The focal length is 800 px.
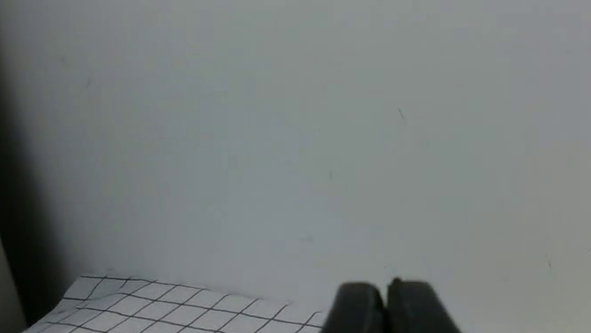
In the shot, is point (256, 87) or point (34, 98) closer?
point (256, 87)

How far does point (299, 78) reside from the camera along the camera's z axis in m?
0.736

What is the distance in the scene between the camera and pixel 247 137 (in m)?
0.802

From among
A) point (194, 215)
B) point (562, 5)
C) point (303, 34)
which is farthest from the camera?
point (194, 215)

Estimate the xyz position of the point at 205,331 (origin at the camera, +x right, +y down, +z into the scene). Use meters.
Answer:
(-0.090, 0.166, 0.822)

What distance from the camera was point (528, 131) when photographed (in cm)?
62.3

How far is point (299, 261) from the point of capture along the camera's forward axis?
82.6 cm

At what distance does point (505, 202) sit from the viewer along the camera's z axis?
2.165ft

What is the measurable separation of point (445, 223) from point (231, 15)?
280mm

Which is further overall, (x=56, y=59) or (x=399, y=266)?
(x=56, y=59)

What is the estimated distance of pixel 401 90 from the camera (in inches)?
26.64

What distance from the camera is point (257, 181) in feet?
2.679

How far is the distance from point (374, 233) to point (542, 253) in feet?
0.535

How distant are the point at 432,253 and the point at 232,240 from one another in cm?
24.3

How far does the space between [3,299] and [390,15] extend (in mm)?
622

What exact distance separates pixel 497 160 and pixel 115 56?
43.9 cm

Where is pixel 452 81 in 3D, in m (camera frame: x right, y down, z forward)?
(0.128, -0.069, 0.646)

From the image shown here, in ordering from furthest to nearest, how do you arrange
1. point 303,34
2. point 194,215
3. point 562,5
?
point 194,215 > point 303,34 > point 562,5

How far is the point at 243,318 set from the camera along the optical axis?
0.835 m

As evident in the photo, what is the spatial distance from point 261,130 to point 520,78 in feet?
0.903

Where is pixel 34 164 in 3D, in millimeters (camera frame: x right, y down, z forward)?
(-330, -3, 1039)

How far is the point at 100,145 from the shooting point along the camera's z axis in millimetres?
947

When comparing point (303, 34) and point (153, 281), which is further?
point (153, 281)
